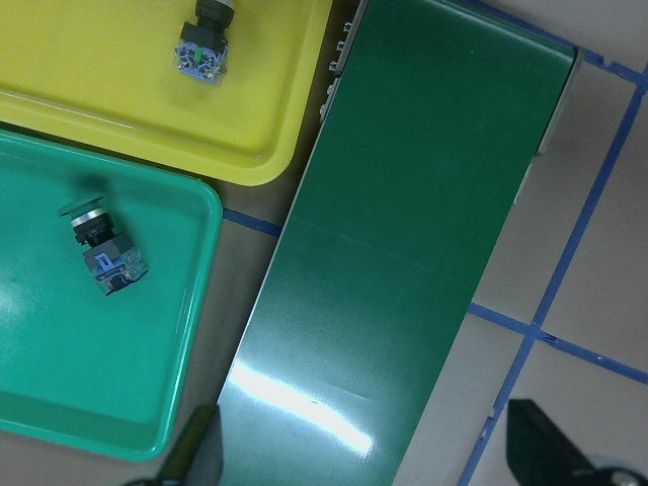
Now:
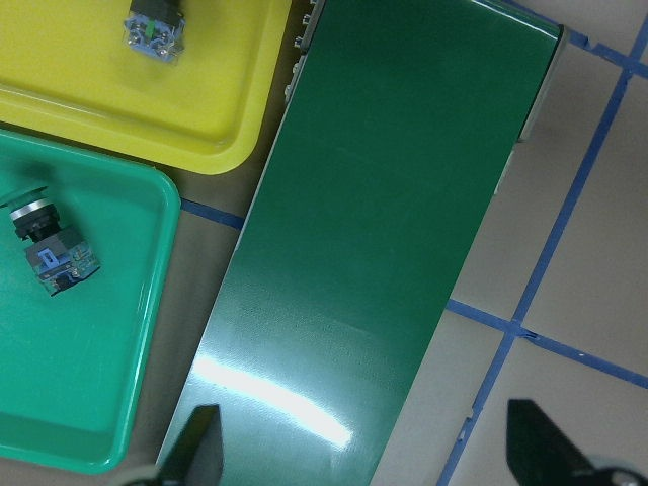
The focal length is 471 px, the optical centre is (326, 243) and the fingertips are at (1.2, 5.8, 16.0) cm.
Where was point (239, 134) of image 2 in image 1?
[276, 148]
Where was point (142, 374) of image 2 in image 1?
[184, 369]
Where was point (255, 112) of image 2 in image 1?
[292, 130]
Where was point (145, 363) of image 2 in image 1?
[187, 360]
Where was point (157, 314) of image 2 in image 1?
[199, 314]
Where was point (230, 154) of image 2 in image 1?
[268, 167]
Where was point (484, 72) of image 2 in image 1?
[504, 91]
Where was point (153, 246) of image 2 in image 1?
[196, 251]
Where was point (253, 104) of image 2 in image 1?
[290, 121]
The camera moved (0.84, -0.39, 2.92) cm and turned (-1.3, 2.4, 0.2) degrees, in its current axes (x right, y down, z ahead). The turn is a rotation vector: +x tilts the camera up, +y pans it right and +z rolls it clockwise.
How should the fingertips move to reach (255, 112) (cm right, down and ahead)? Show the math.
Same point in image 1: (292, 130)
Lens distortion: small
With the camera's turn undone = (292, 130) rotated by (1.3, -2.4, -0.2) degrees = (271, 118)
Parallax in x = 271 - 255 = 16 px
Pixels from centre = 271 - 326 = -55 px
Depth = (focal length * move right - pixels from centre * move ahead) / parallax = (471 * 0.84 - (-55) * 2.92) / 16 = (395.64 - (-160.6)) / 16 = 556.24 / 16 = 34.8 cm
Right of the camera = (x - centre x) * depth / focal length = (255 - 326) * 34.8 / 471 = -5.2 cm
Down from the camera = (y - centre y) * depth / focal length = (112 - 243) * 34.8 / 471 = -9.7 cm
From the fingertips = (right, down, depth) - fingertips = (-5.2, -9.7, 34.8) - (1.2, 5.8, 16.0) = (-6.4, -15.5, 18.8) cm
Between the fingers? no
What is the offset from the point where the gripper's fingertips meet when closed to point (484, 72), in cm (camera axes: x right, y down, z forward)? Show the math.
Same point in image 1: (504, 91)
Lens distortion: small
With the camera's turn undone = (504, 91) rotated by (1.3, -2.4, -0.2) degrees = (482, 81)
Parallax in y = 81 - 72 = 9 px, too small to triangulate
Estimated depth ≈ 30.7 cm
Right of the camera = (x - centre x) * depth / focal length = (484 - 326) * 30.7 / 471 = 10.3 cm
Down from the camera = (y - centre y) * depth / focal length = (72 - 243) * 30.7 / 471 = -11.1 cm
From the fingertips = (right, down, depth) - fingertips = (10.3, -11.1, 30.7) - (1.2, 5.8, 16.0) = (9.1, -16.9, 14.7) cm
Between the fingers? no
